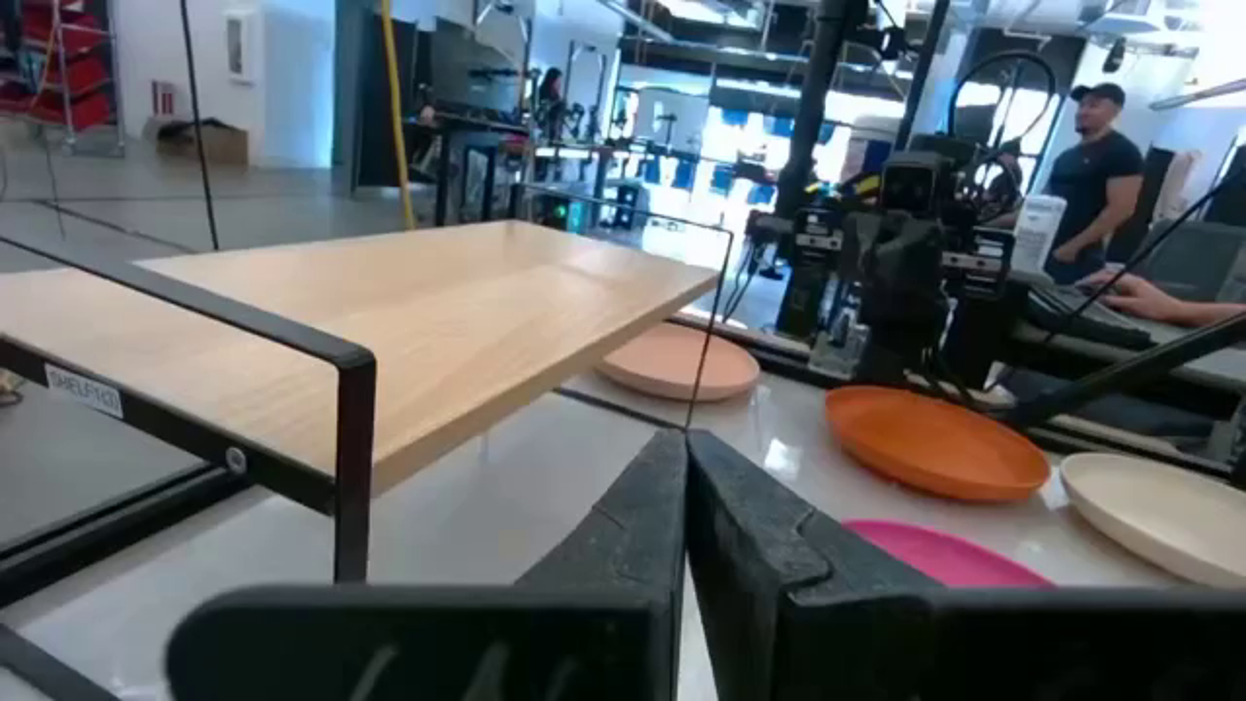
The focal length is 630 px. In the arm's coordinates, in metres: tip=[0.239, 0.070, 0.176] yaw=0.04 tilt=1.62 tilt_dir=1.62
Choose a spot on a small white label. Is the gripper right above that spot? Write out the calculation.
Small white label: at (92, 392)
Where the gripper would land: below the image
Offset right in the image ≈ -0.169 m
Offset up in the image ≈ 0.080 m
Image right, in the arm's axes = (cos(yaw), sin(yaw)) = (cos(0.04), sin(0.04)) = (0.999, 0.040)
Image up, in the arm's axes = (-sin(yaw), cos(yaw)) = (-0.040, 0.999)
Move = offset right * image right + offset up * image up = -0.169 * (0.999, 0.040) + 0.080 * (-0.040, 0.999) = (-0.172, 0.073) m
Target = tip + move = (0.239, 0.070) + (-0.172, 0.073) = (0.067, 0.143) m
Distance to move = sqrt((-0.172)^2 + 0.073^2) = 0.187 m
Lined up (within 0.02 m)? 0.187 >= 0.02, so no
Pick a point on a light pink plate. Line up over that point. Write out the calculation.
Light pink plate: at (958, 563)
Where the gripper would land: below the image
Offset right in the image ≈ 0.245 m
Offset up in the image ≈ 0.266 m
Image right, in the arm's axes = (cos(yaw), sin(yaw)) = (cos(0.04), sin(0.04)) = (0.999, 0.040)
Image up, in the arm's axes = (-sin(yaw), cos(yaw)) = (-0.040, 0.999)
Move = offset right * image right + offset up * image up = 0.245 * (0.999, 0.040) + 0.266 * (-0.040, 0.999) = (0.234, 0.276) m
Target = tip + move = (0.239, 0.070) + (0.234, 0.276) = (0.473, 0.346) m
Distance to move = sqrt(0.234^2 + 0.276^2) = 0.362 m
Lined up to begin with (within 0.02 m)? 0.362 >= 0.02, so no
